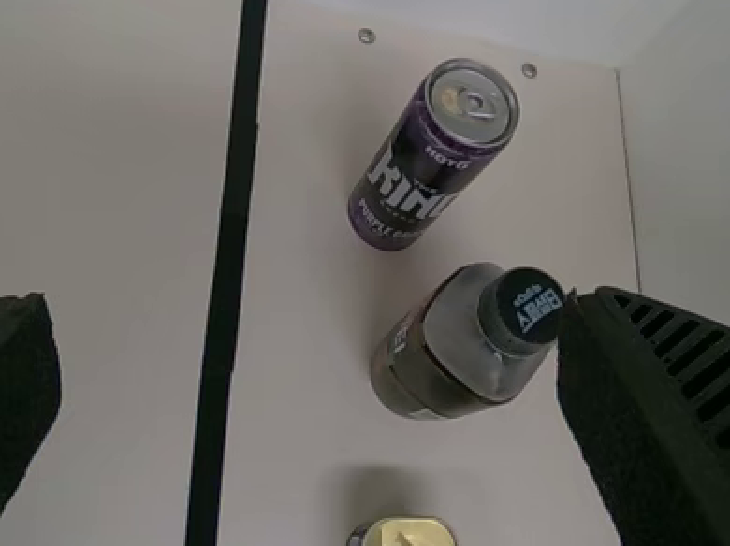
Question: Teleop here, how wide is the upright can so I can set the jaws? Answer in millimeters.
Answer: 54

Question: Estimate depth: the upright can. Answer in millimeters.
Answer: 401

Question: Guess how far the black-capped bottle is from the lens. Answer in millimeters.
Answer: 369

